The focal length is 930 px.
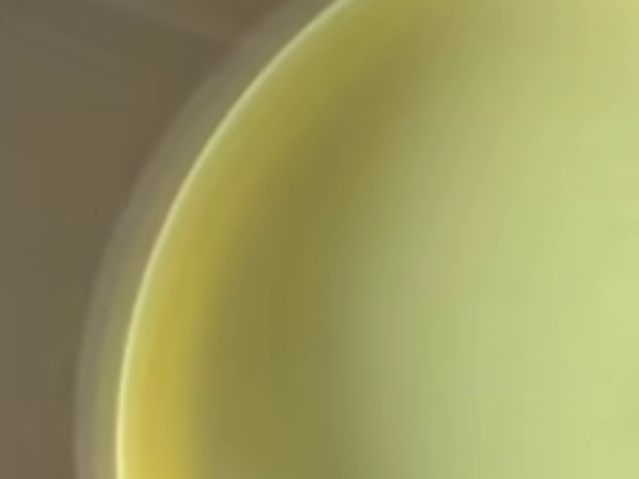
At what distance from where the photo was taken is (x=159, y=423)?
6.48 inches

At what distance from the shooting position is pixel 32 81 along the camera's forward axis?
59.4cm

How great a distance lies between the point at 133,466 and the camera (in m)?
0.162

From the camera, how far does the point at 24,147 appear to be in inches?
23.61

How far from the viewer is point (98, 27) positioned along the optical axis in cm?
60.0

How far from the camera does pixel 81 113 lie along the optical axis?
606 mm

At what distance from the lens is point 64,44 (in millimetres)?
596
